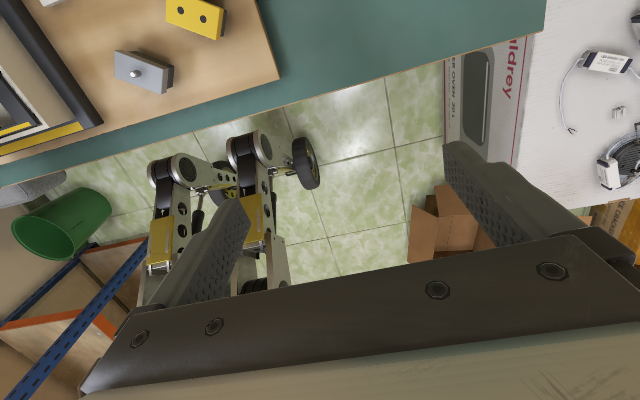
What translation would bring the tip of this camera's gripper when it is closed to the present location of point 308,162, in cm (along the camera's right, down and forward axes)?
(-5.1, -12.9, 85.7)

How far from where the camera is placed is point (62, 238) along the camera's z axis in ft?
4.247

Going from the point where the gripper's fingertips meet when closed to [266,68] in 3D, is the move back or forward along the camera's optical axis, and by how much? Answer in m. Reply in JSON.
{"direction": "forward", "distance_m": 0.131}

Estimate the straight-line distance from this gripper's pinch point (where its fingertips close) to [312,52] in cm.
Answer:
19.7

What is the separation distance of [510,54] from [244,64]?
0.599 m

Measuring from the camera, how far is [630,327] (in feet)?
0.135

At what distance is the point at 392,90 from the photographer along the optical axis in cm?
105.2

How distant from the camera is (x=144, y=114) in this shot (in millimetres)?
313

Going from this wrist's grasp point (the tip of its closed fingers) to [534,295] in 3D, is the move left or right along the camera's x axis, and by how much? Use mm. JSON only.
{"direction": "right", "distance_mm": 28}

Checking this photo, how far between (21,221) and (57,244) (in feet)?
0.550

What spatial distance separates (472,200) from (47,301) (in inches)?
71.95

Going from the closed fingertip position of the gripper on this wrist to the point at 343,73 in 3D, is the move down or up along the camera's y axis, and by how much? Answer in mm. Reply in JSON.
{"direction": "up", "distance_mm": 127}

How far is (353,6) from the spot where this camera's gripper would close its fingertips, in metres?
0.210

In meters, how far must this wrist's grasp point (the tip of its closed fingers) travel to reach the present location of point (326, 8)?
0.209

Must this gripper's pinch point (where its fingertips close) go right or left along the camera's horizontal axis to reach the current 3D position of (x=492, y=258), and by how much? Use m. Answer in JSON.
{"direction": "right", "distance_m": 0.027}

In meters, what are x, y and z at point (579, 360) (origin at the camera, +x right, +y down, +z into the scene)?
(0.037, 0.023, 0.039)

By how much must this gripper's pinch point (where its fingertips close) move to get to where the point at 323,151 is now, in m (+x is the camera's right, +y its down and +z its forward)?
(0.005, -0.201, 1.038)

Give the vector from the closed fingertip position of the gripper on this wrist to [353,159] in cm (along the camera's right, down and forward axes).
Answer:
(13.5, -16.8, 105.2)

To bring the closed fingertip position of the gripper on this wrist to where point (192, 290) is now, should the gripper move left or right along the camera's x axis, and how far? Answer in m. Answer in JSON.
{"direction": "left", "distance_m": 0.057}

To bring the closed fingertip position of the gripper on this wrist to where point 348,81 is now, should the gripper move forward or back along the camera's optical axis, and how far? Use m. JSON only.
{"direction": "forward", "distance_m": 0.146}
